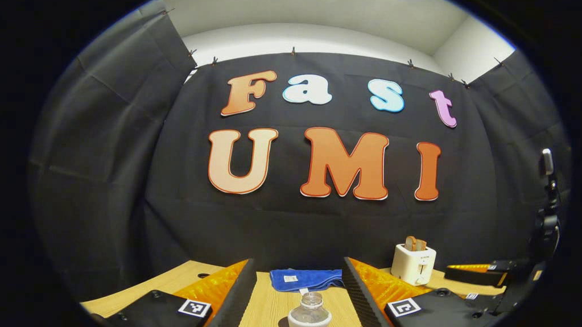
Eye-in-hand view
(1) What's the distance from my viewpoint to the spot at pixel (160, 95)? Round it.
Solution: 81 centimeters
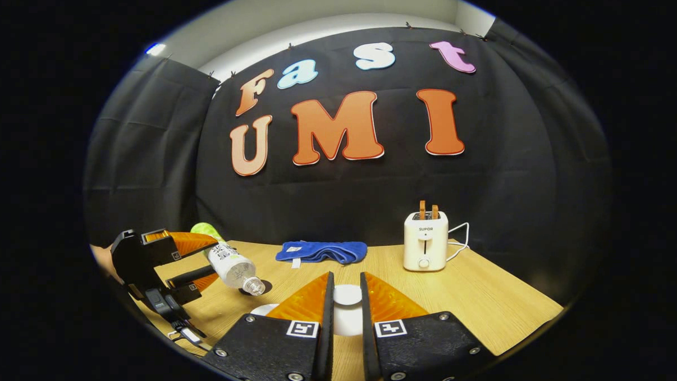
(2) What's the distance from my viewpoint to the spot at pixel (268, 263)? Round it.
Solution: 56 centimeters
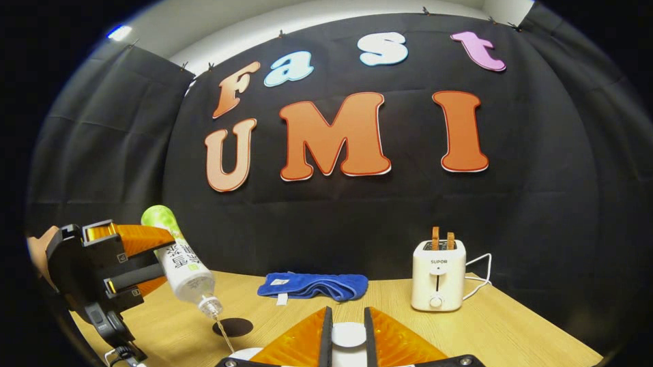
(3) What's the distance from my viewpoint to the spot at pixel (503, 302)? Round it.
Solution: 29 centimeters
